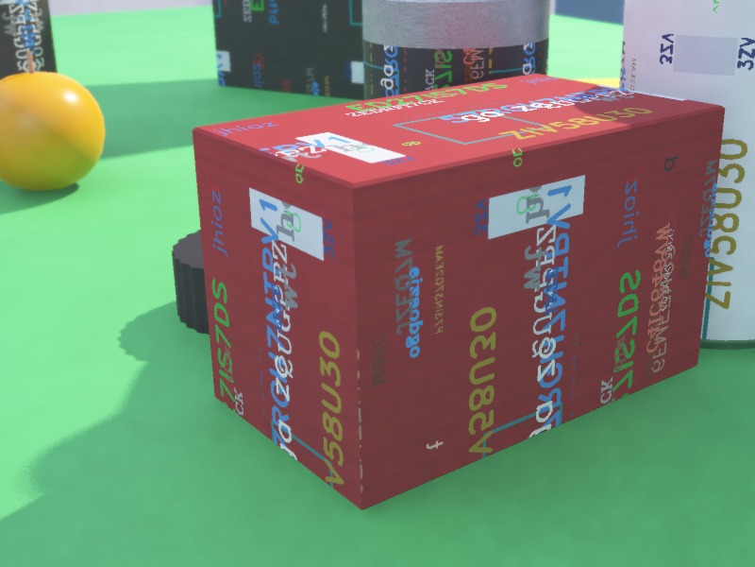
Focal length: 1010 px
> need width of the box seen at (451, 267)
In cm, please. No need to be exact. Write numbers in words.
fourteen centimetres
> What's the camera's distance to the box seen at (451, 267) (cm)? No need to be exact. Write numbers in words.
twenty-three centimetres
